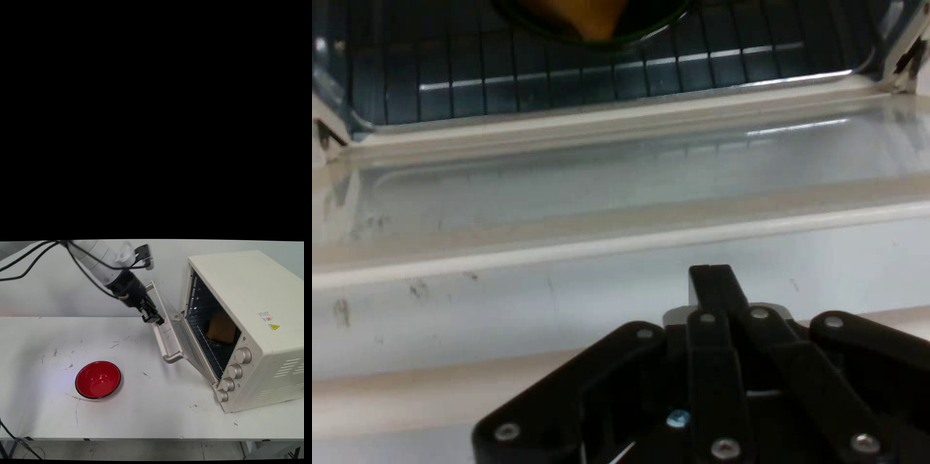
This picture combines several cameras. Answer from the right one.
i need the depth for pixel (649,339)
Use millimetres. No need to be exact. Tell me briefly.
Answer: Pixel (649,339) appears at a camera distance of 140 millimetres.
How far away from the viewer does pixel (534,421) sit? Use millimetres. No need to be exact. Tell me briefly.
Answer: The camera sees pixel (534,421) at a depth of 111 millimetres.
How far back from the lens is pixel (546,398)? Use millimetres. No need to be exact. Tell me briefly.
Answer: The camera sees pixel (546,398) at a depth of 118 millimetres.
Any idea how far pixel (546,398) is from pixel (534,421)? Use millimetres. No need to be exact. Tell me briefly.
Answer: Between pixel (546,398) and pixel (534,421), the distance is 8 millimetres.
